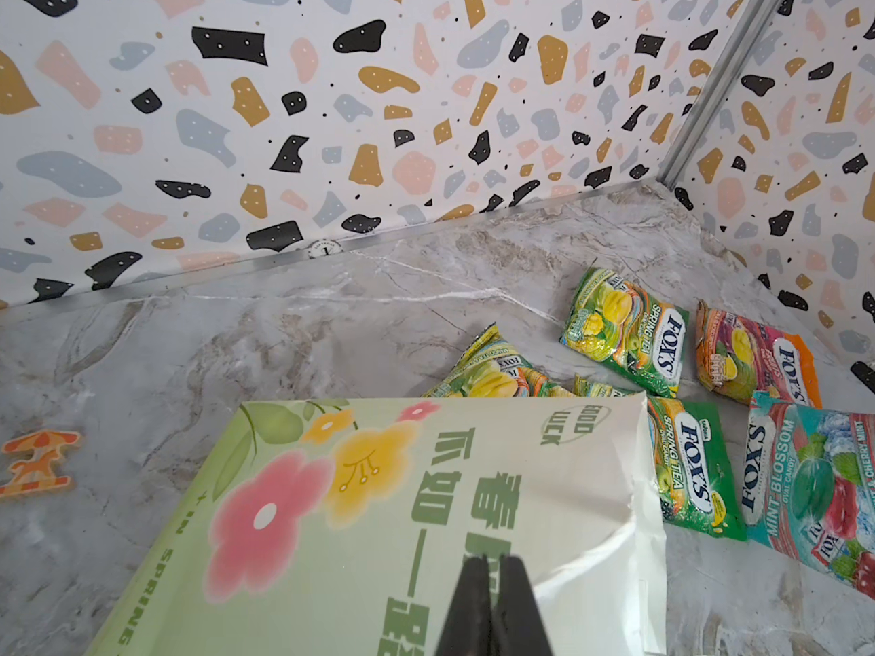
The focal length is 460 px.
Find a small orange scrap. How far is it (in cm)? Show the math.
Pixel: (35, 477)
Edge pixels: (29, 434), (37, 492)
Size in pixels = sqrt((37 - 29)**2 + (492 - 434)**2) = 59 px
Physical size ~ 4.4 cm
Depth = focal length * physical size / size in pixels = 460 * 4.4 / 59 = 34.3 cm
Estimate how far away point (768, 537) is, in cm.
40.2
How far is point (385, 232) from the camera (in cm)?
58.7
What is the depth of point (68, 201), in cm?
39.1
